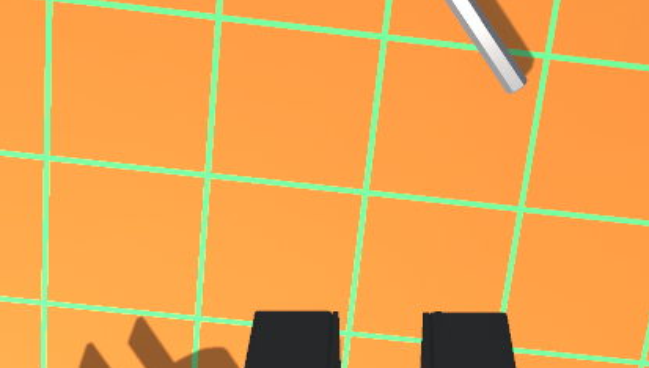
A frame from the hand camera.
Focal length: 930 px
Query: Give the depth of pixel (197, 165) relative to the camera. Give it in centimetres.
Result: 20.2
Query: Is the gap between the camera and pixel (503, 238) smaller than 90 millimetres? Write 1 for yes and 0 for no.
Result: 0
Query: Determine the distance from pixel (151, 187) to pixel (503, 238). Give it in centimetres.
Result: 7.8
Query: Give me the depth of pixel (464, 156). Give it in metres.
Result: 0.198
